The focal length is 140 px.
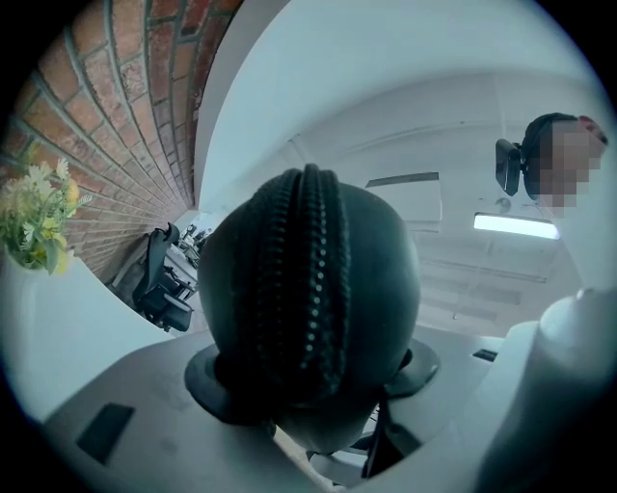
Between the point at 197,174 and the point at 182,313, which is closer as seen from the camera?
the point at 197,174

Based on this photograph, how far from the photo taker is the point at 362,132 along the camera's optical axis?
1453 mm

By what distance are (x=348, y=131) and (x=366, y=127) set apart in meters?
0.248

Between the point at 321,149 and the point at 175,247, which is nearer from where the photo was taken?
the point at 175,247

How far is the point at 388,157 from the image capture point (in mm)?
1578

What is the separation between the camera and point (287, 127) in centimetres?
96.0

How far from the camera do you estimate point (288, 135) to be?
133.0cm

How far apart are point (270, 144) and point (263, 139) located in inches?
18.60

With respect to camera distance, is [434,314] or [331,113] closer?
[331,113]

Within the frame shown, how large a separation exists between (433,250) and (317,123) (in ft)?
9.605

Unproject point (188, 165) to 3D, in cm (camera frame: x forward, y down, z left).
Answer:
(69.0, -50.9, 77.7)

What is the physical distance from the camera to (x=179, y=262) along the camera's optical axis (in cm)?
134.3

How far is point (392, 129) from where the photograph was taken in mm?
1231

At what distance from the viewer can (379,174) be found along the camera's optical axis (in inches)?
72.80

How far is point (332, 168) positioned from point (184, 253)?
2560mm

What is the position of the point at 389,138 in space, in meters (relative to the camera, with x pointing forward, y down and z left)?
(1.322, -1.226, -0.894)

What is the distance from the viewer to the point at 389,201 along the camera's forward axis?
1.593 meters
